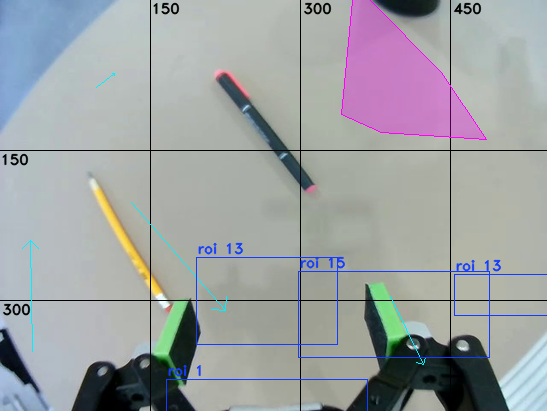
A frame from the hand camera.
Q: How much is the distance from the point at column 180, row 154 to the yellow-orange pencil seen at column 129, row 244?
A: Just about 9.4 centimetres.
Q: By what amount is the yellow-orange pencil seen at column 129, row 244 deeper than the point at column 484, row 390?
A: The yellow-orange pencil seen at column 129, row 244 is farther by 19.2 centimetres.
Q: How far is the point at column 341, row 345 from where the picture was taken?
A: Roughly 23.4 centimetres from the viewpoint.
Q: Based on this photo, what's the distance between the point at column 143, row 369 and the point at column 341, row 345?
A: The distance is about 18.1 centimetres.
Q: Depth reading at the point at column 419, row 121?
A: 23.6 centimetres, roughly.
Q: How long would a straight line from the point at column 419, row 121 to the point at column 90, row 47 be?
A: Roughly 37.6 centimetres.
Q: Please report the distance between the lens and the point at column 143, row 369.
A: The depth is 9.2 centimetres.
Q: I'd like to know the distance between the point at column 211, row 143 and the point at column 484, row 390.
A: Just about 25.3 centimetres.
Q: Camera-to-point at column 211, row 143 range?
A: Roughly 26.1 centimetres from the viewpoint.
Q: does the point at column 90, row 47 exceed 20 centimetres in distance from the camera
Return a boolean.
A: true
